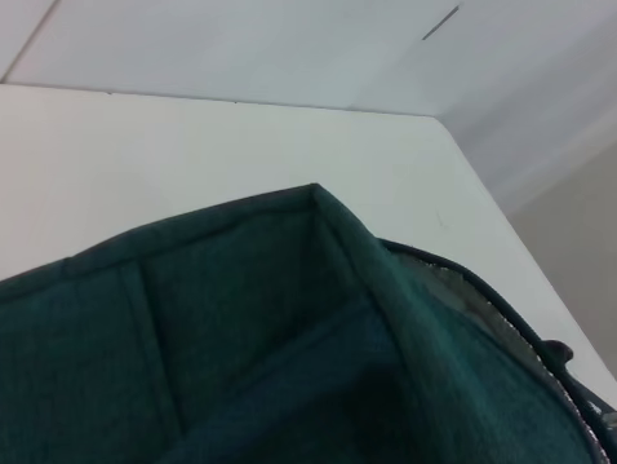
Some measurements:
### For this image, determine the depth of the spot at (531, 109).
Roughly 1.068 m.

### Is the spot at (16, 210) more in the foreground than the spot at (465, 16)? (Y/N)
Y

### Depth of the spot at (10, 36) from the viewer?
The camera is 0.451 m from the spot at (10, 36).

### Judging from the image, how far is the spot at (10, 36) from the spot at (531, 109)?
They're about 0.777 m apart.

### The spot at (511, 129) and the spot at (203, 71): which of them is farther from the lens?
My answer is the spot at (511, 129).

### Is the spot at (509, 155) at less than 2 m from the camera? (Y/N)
Y

